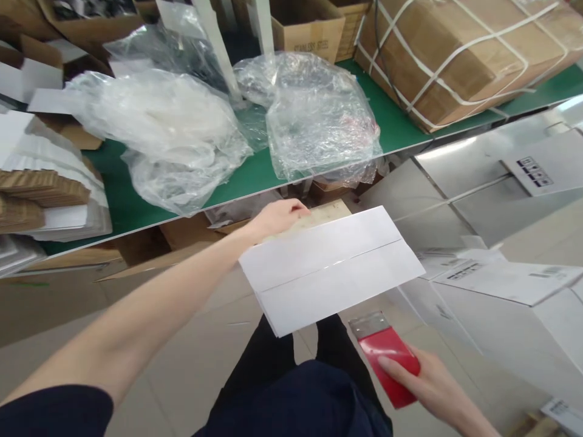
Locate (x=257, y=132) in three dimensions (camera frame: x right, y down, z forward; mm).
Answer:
(-105, -373, 647)

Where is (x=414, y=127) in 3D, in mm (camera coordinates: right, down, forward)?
(487, -481, 682)

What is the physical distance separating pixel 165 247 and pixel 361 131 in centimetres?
97.3

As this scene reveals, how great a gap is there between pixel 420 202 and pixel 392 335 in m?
0.692

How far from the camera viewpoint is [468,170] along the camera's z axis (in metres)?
0.662

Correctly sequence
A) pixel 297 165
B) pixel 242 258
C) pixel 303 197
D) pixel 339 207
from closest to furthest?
pixel 242 258
pixel 297 165
pixel 339 207
pixel 303 197

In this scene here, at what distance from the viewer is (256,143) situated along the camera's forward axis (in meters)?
0.629

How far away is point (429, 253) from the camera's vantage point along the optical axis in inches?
37.24

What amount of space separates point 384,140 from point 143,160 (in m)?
0.799

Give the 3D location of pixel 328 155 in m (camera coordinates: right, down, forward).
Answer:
(0.111, -0.247, 0.554)

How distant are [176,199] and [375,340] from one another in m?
0.612

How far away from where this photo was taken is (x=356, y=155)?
551 mm

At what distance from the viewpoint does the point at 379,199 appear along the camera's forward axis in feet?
3.267

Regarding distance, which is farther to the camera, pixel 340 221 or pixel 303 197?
pixel 303 197

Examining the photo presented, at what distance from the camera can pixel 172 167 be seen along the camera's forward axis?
60.9 cm

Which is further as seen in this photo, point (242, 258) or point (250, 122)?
point (250, 122)

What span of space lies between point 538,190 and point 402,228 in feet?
1.778

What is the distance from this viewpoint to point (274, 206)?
360 millimetres

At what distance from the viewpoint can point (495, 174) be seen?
652mm

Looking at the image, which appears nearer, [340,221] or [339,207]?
[340,221]

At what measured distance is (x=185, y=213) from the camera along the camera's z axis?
575 millimetres

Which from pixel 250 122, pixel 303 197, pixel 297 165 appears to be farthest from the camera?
pixel 303 197

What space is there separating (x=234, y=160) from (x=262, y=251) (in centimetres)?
35.8
